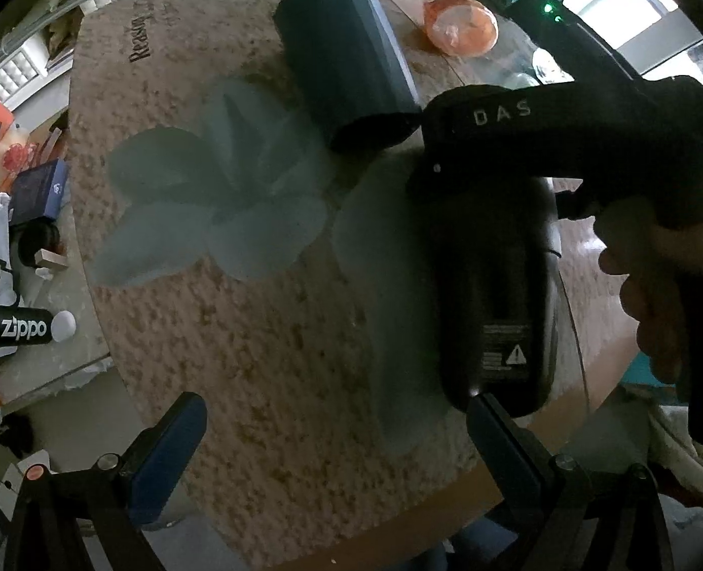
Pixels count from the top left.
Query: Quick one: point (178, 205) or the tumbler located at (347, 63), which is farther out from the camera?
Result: Point (178, 205)
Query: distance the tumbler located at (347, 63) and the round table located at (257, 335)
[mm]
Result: 159 mm
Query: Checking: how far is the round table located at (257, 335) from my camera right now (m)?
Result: 0.17 m
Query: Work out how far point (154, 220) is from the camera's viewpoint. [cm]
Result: 16 cm
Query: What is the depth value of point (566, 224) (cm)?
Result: 23 cm
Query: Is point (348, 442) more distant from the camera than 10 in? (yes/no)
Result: No
